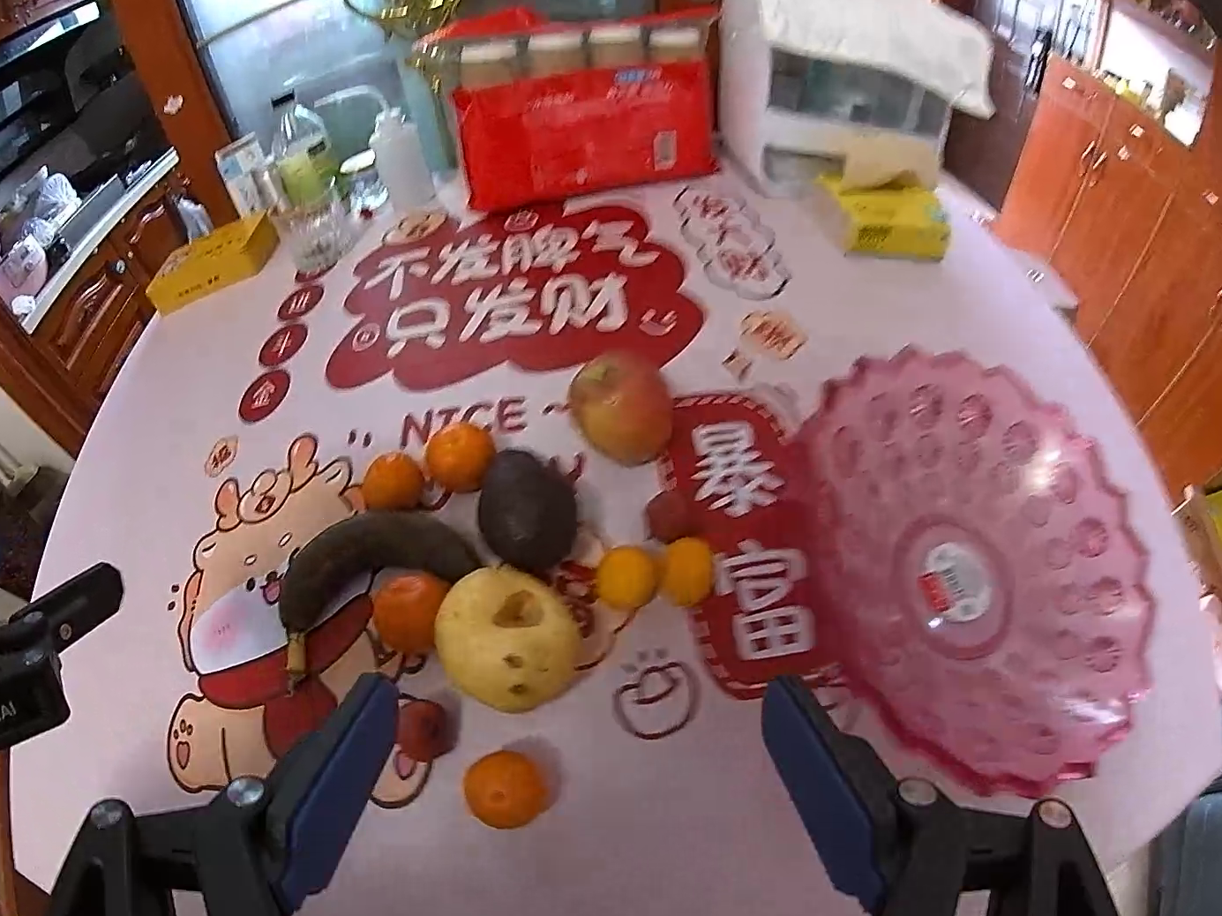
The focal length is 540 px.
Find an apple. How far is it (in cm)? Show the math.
Location: (623, 408)
Edge pixels: (620, 353), (620, 463)
Size in pixels = 463 − 353 = 110 px
True size ≈ 6.7 cm
Depth = focal length × true size / size in pixels = 540 × 6.7 / 110 = 32.9 cm
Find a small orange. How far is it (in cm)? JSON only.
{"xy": [506, 787], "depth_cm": 23.0}
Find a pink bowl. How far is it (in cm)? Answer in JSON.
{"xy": [976, 562], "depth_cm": 28.4}
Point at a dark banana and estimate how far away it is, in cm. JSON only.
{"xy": [376, 562], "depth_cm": 31.0}
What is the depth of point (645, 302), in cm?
42.0
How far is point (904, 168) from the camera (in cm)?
38.2
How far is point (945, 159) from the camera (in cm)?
199.1
